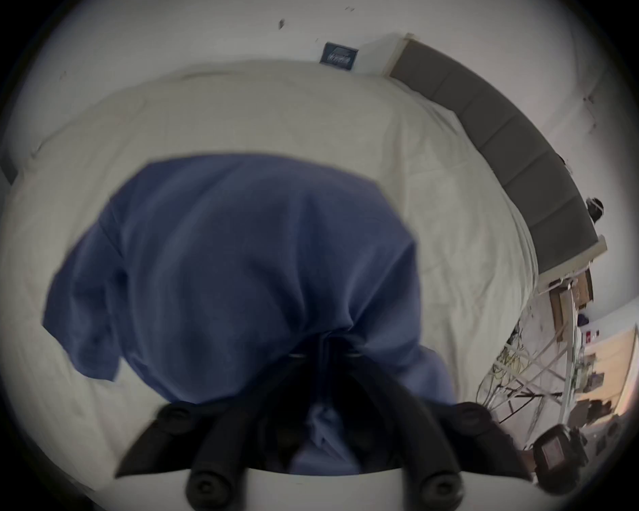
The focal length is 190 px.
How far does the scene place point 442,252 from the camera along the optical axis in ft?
0.873

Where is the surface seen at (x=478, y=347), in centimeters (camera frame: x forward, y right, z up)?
(22.4, 26.4, -15.3)

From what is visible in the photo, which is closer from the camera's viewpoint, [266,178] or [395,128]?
[266,178]

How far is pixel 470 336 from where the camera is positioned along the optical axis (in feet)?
0.742

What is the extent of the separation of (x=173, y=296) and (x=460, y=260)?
1.298ft

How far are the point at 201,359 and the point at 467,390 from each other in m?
0.355

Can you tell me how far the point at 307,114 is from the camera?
1.000 ft

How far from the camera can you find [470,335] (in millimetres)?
226

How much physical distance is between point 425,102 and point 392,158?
1.867ft

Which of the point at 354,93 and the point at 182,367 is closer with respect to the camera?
the point at 182,367

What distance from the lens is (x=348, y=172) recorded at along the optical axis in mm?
248

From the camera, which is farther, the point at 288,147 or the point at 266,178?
the point at 288,147

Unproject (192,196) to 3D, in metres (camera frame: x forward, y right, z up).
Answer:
(0.166, -0.131, 0.061)

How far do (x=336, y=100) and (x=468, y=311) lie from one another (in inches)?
20.29

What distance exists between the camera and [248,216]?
0.548ft

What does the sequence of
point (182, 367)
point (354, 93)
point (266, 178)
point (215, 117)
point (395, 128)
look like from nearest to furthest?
point (182, 367), point (266, 178), point (215, 117), point (395, 128), point (354, 93)

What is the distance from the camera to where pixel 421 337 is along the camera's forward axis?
201 mm

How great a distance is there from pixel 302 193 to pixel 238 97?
1.055ft

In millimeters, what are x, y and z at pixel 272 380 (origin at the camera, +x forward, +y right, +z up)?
(69, -20, -53)

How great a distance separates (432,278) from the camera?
23.9cm

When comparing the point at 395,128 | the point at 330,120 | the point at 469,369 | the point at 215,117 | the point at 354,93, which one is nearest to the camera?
the point at 469,369

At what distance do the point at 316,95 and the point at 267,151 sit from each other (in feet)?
0.884

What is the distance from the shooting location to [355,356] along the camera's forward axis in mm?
87
